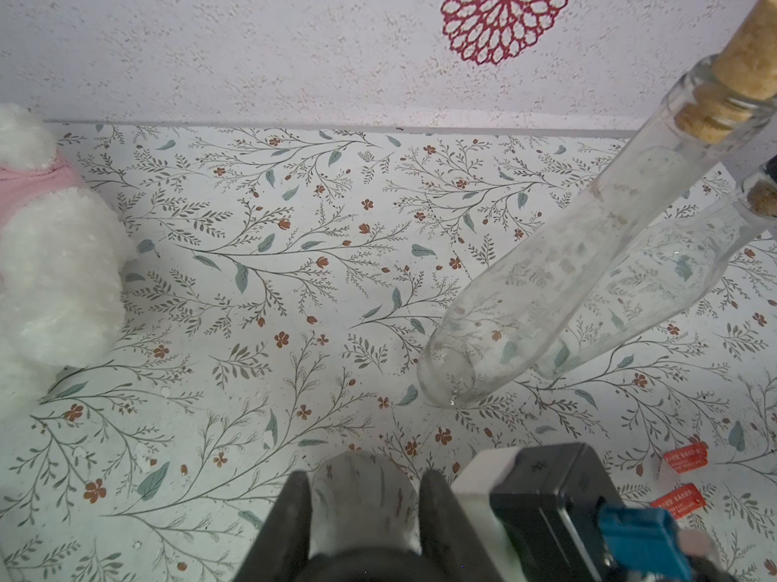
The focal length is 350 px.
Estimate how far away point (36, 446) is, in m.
0.33
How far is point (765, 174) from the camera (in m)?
0.19
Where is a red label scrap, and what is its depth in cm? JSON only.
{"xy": [689, 457], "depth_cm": 37.2}
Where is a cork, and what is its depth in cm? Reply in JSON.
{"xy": [756, 54], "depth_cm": 10.1}
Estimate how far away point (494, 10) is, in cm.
47.3
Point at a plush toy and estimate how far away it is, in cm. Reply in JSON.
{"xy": [51, 246], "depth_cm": 29.9}
